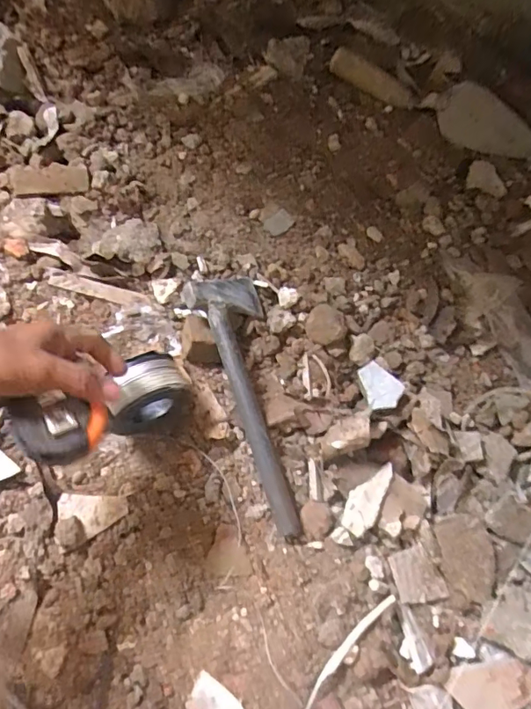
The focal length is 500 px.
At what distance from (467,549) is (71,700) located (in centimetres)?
38.7

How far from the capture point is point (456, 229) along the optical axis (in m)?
0.632

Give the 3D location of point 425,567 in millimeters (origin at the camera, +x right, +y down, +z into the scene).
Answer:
(157, 208, 486)

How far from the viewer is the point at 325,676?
433 mm

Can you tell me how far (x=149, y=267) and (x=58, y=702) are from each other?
0.435 meters

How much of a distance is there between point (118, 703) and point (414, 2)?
0.989 m

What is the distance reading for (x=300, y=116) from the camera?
0.704 m

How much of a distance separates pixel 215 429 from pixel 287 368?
0.115 meters

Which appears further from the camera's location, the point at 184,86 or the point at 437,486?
the point at 184,86

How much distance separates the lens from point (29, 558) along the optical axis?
0.457 metres

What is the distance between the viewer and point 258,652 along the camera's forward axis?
44.7 cm

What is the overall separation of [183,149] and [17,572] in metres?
0.529

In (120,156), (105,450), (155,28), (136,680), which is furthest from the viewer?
(155,28)

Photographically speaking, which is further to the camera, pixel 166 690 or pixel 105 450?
pixel 105 450

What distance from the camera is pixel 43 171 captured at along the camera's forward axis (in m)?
0.630

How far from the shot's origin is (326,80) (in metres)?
0.736

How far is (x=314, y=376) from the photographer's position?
0.567 m

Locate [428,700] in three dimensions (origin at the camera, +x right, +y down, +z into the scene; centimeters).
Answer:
(14.6, 31.0, 44.5)

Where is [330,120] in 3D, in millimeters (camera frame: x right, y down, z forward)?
(92, -332, 707)

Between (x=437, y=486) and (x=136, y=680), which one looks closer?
(x=136, y=680)

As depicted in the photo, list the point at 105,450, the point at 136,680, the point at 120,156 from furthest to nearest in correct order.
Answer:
the point at 120,156 > the point at 105,450 > the point at 136,680

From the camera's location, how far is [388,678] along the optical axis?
0.445 metres

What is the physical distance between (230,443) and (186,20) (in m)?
0.658
